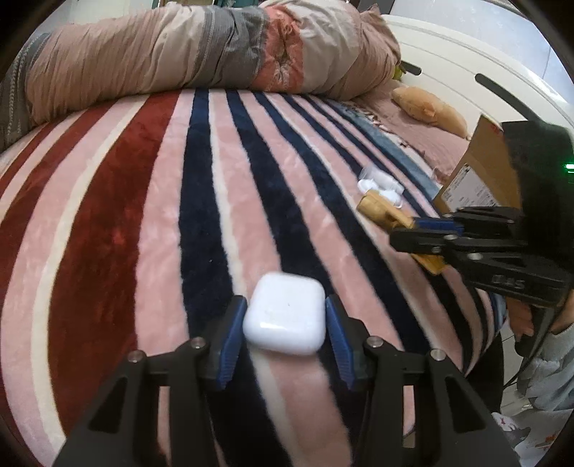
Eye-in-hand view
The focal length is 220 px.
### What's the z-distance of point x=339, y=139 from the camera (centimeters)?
Approx. 34.8 cm

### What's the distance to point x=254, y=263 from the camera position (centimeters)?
Approx. 15.1 cm

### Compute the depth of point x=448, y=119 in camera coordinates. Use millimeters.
Approx. 421 mm

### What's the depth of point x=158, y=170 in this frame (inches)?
Approx. 7.3 in

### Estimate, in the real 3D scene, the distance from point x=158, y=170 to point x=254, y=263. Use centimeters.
Approx. 14.2 cm

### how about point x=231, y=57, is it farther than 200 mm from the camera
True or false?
True

